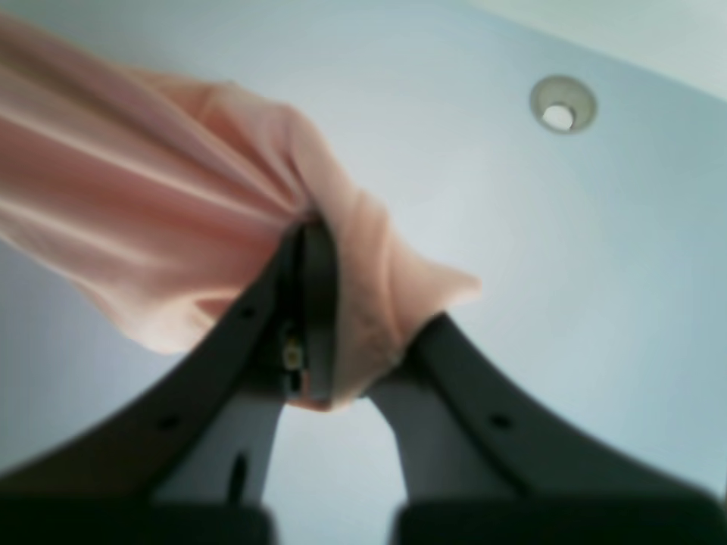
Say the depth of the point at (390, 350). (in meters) 0.086
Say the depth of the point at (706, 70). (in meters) 0.513
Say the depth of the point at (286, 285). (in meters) 0.096
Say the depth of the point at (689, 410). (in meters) 0.412
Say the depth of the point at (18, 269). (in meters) 0.349
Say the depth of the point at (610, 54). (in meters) 0.519
